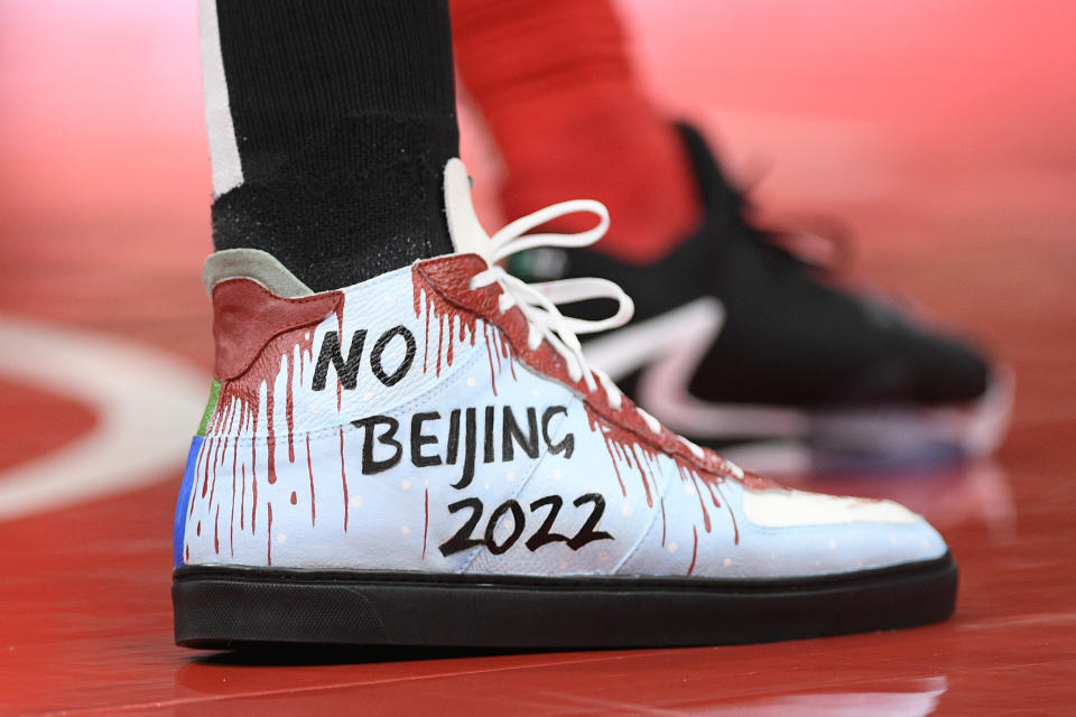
Less than 1 metre from the camera: is that where the white high-top sneaker at (x=492, y=478) is? Answer: yes
Based on this photo, what's the distance between the spot at pixel (x=665, y=169) and the white high-top sneaker at (x=492, y=478) in metres? Answer: Measured in 3D, the distance from the spot at pixel (x=665, y=169) to the white high-top sneaker at (x=492, y=478) is 0.517 metres.
Is the black sneaker at (x=782, y=352) less than 3 metres out from the lens? Answer: yes
Judging from the image, how far is the black sneaker at (x=782, y=352) from the black rubber sole at (x=547, y=611) in metres? Answer: Taking depth into account, the black sneaker at (x=782, y=352) and the black rubber sole at (x=547, y=611) are 0.474 metres apart.
What is the distance between the white shoelace at (x=562, y=294) and the spot at pixel (x=683, y=226), measured point to point in metres? Answer: Taking depth into account, the white shoelace at (x=562, y=294) and the spot at pixel (x=683, y=226) are 0.415 metres apart.
